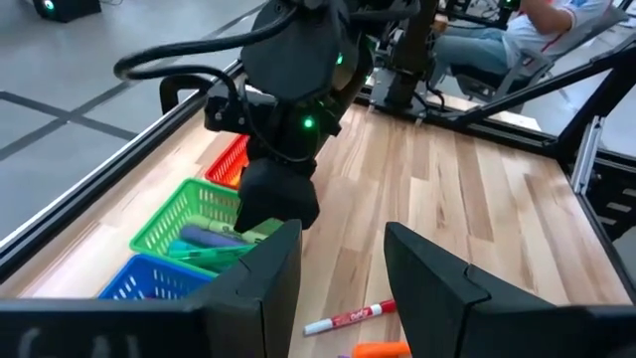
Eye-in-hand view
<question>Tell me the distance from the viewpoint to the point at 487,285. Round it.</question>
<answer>~0.06 m.</answer>
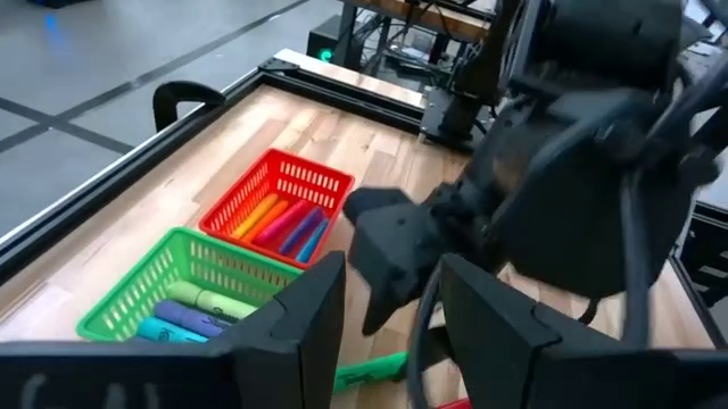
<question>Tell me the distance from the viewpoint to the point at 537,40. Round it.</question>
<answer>~0.18 m.</answer>
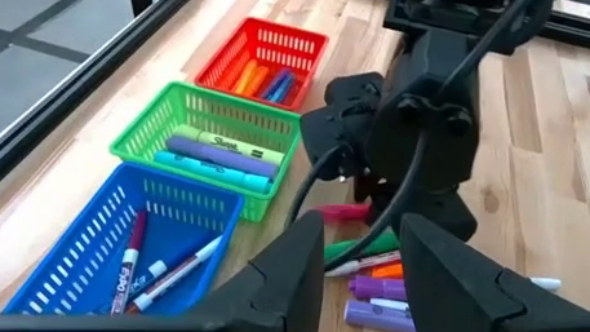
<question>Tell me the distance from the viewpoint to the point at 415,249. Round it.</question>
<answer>~0.09 m.</answer>
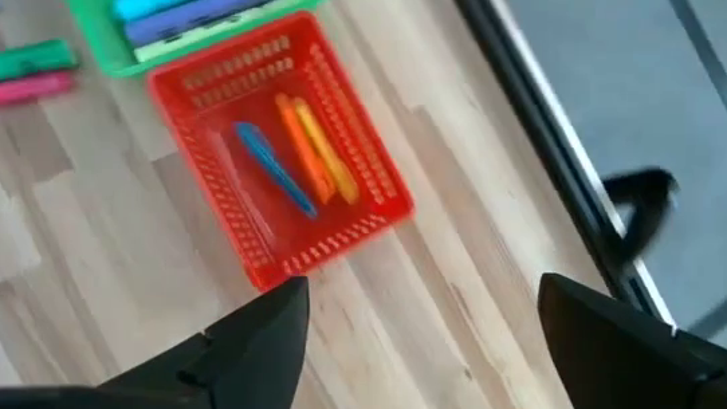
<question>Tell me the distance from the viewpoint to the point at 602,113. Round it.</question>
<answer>~1.33 m.</answer>
